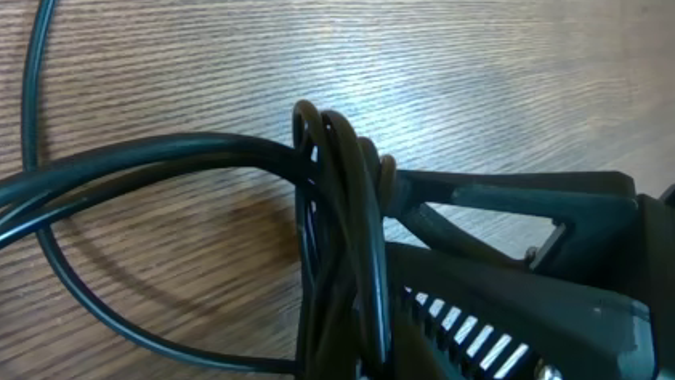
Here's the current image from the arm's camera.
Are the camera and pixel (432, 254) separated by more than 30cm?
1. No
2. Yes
1. No
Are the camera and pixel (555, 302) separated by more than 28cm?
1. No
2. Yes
1. No
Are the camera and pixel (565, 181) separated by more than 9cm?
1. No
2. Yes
2. Yes
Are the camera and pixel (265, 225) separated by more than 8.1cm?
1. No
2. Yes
2. Yes
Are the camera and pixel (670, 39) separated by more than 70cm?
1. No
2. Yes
1. No
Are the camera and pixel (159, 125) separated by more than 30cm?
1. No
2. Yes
1. No
